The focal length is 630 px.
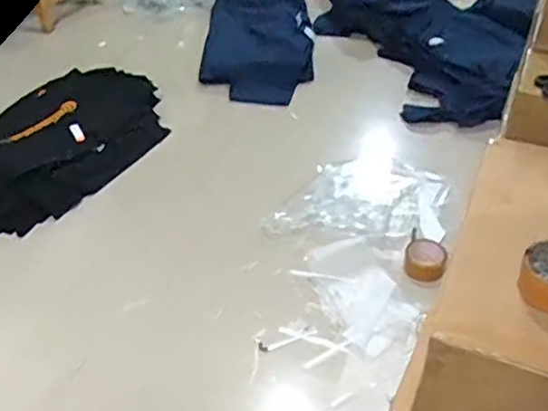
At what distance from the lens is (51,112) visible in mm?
1809

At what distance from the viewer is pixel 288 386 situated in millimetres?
1321

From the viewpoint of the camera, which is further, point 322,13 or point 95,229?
point 322,13

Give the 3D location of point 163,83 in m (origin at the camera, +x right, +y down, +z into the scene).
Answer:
(-0.389, -0.429, 2.210)

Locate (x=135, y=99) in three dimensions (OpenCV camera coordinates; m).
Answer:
(-0.445, -0.342, 2.013)

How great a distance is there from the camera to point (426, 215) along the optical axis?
170.1cm

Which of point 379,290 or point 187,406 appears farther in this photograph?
point 379,290

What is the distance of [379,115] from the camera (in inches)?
87.19

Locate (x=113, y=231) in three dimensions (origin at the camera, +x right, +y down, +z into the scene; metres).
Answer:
(-0.453, 0.073, 1.769)

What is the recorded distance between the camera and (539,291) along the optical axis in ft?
2.527

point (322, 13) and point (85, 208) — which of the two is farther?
point (322, 13)

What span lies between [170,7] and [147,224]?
44.51 inches

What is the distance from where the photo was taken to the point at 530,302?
77.3 centimetres

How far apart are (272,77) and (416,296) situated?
1048mm

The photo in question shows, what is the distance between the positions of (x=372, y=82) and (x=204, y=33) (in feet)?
2.330

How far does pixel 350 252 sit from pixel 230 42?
1000 millimetres

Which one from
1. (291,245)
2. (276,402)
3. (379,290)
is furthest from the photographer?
(291,245)

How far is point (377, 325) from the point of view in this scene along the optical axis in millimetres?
1402

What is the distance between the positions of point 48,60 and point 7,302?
1.181m

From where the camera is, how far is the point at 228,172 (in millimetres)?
2096

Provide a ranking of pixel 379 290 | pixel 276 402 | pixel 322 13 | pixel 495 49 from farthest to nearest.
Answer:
pixel 322 13, pixel 495 49, pixel 379 290, pixel 276 402

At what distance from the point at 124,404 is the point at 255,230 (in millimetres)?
555

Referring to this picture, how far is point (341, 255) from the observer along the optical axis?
5.276 ft
